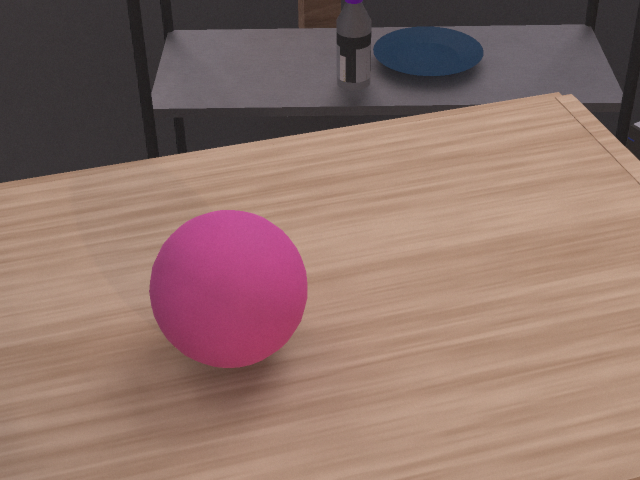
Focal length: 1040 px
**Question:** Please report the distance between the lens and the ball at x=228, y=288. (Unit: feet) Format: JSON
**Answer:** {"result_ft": 0.8}

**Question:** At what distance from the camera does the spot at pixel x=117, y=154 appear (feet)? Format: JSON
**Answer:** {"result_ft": 7.2}

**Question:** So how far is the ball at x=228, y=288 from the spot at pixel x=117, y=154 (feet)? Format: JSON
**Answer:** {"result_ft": 6.6}

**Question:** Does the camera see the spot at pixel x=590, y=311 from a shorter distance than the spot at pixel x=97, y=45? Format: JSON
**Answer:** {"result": true}

